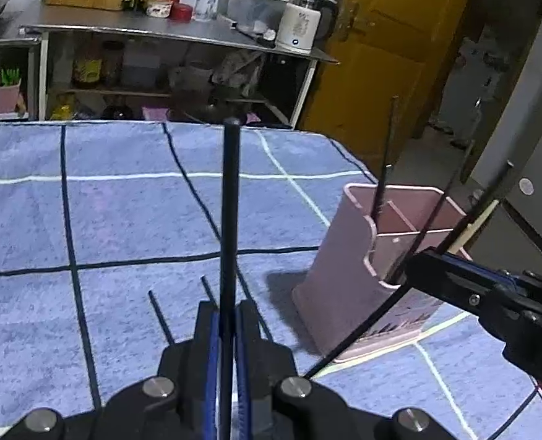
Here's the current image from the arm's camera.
Which is more close to camera, point (150, 252) or point (529, 55)?

Point (150, 252).

Which sits closer to the camera, point (440, 13) or point (348, 246), in this frame?

Point (348, 246).

Would you say point (158, 73) or point (430, 162) is farther from the camera?

Point (430, 162).

Find the distance between point (150, 252) and point (430, 162).

3.15m.

